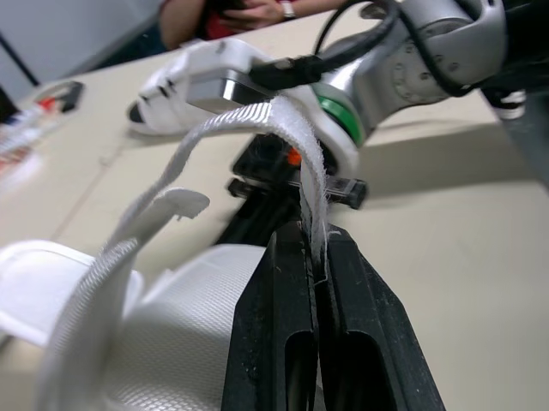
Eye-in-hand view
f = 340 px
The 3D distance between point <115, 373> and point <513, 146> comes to 28 cm.
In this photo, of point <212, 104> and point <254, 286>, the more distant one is point <212, 104>.
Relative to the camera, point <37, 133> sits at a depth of 50 cm.
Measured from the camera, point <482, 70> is 20 cm away.
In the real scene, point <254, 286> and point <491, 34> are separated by 20 cm, point to point.
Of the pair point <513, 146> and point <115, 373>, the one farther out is point <513, 146>.
